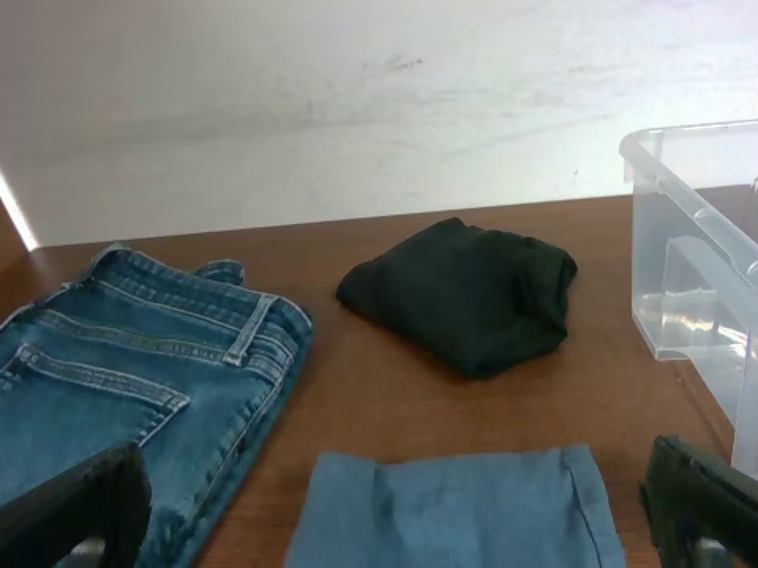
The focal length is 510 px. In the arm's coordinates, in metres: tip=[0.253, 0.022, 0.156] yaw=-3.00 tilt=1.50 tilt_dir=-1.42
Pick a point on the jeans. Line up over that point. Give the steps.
Jeans: at (152, 357)
Where the gripper would land: below the picture
Gap right in the picture ≈ -0.185 m
Gap up in the picture ≈ 0.211 m
Picture right, in the arm's axes = (cos(yaw), sin(yaw)) = (cos(-3.00), sin(-3.00)) = (-0.990, -0.141)
Picture up, in the arm's axes = (-sin(yaw), cos(yaw)) = (0.141, -0.990)
Move = gap right · picture right + gap up · picture up = -0.185 · (-0.990, -0.141) + 0.211 · (0.141, -0.990) = (0.213, -0.183) m
Goal = tip + move = (0.253, 0.022) + (0.213, -0.183) = (0.466, -0.161) m
Distance to move = √(0.213² + (-0.183)²) = 0.281 m
Lined up before the move (within 0.02 m)? 0.281 ≥ 0.02, so no
